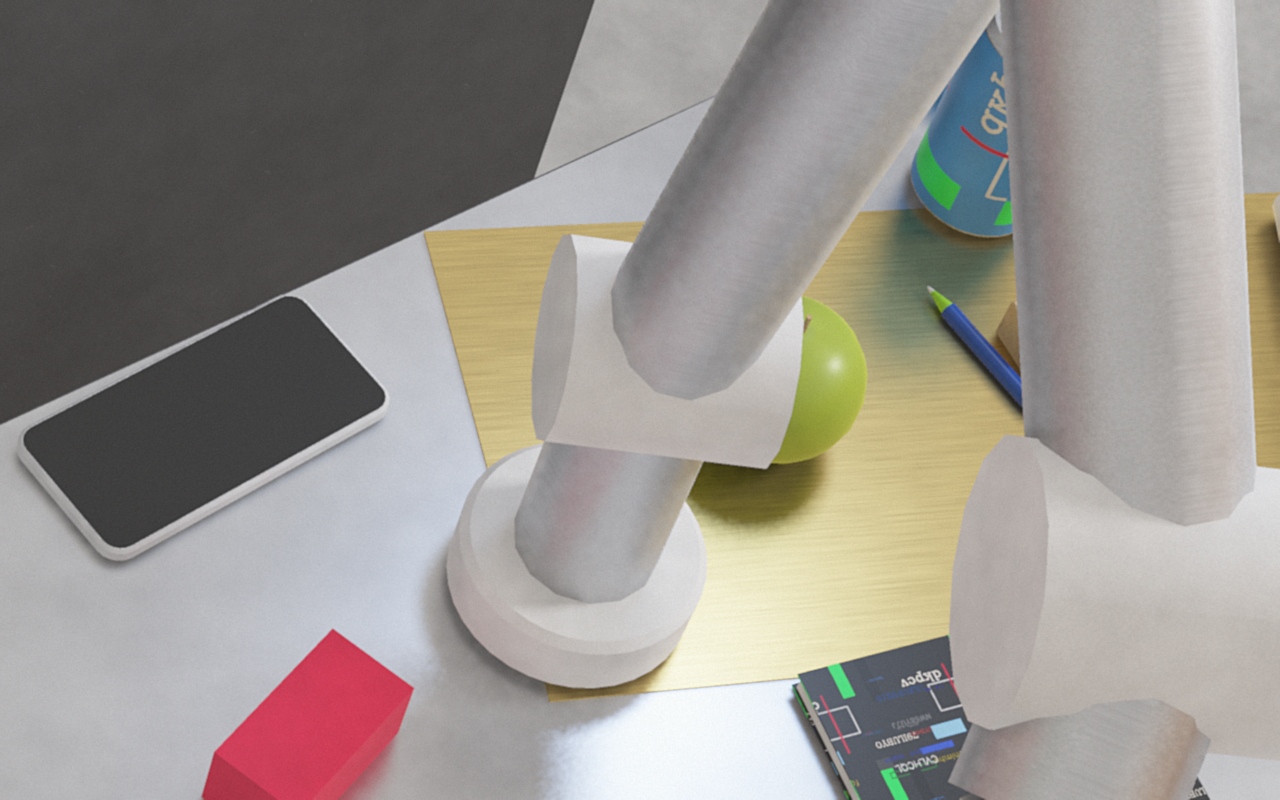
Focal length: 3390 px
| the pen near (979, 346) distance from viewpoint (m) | 1.61 |
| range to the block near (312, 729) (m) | 1.37 |
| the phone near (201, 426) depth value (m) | 1.48 |
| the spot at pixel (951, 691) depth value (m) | 1.49 |
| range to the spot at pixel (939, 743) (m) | 1.47 |
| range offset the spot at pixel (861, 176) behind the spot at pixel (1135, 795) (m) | 0.22 |
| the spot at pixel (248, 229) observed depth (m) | 2.06 |
